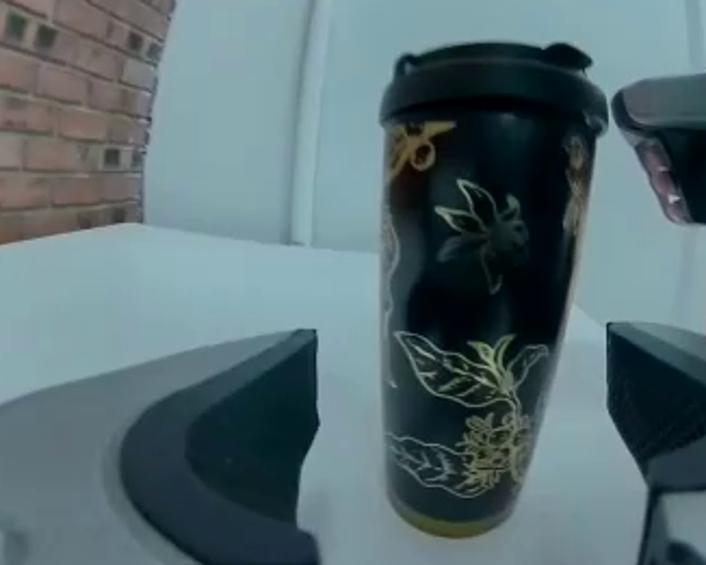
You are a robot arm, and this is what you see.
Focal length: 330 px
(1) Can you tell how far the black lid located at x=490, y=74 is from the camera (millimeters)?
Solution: Its depth is about 67 millimeters.
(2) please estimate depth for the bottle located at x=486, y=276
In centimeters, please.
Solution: About 9.0 centimeters.
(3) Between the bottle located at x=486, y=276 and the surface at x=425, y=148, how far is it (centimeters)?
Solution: Close to 4.1 centimeters.
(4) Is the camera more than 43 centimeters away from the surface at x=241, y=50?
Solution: Yep.
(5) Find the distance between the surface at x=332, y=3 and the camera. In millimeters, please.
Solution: The camera is 512 millimeters from the surface at x=332, y=3.
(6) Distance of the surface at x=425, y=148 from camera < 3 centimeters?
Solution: Nope.
